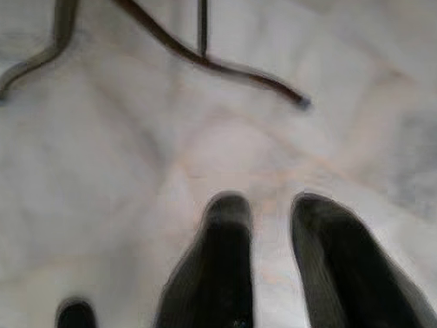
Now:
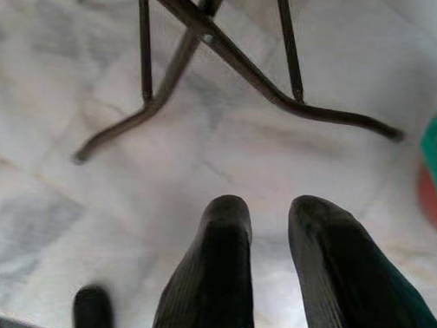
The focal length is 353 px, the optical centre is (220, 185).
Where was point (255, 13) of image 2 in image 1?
out of view
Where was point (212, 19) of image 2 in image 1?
out of view
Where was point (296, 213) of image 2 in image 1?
on the gripper
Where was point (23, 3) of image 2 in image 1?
out of view
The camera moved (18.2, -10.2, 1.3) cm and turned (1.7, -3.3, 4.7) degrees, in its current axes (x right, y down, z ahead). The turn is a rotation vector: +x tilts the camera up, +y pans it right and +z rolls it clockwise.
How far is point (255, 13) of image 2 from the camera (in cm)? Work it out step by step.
In image 1: out of view, so can't triangulate
Depth: about 76.8 cm
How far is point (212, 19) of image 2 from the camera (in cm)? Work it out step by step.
In image 1: out of view, so can't triangulate
Depth: about 38.0 cm
